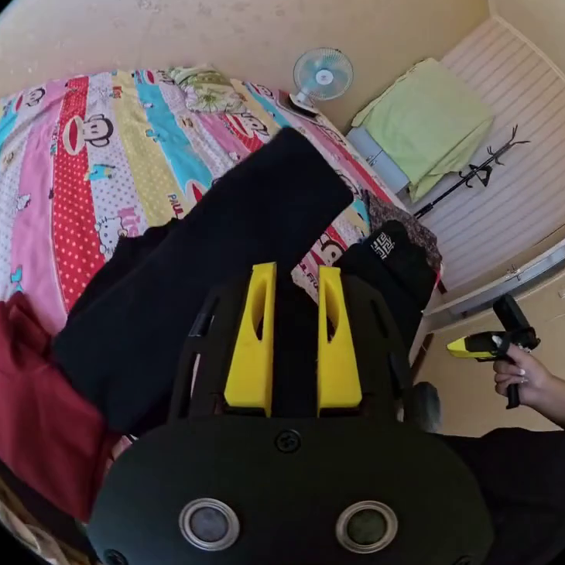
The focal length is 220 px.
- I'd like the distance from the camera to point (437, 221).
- around 200.7cm
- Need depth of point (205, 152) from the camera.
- around 59.6cm
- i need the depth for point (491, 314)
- around 124.5cm
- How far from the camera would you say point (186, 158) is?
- around 54.4cm
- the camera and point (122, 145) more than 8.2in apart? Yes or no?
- yes
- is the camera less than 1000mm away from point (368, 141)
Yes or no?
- no
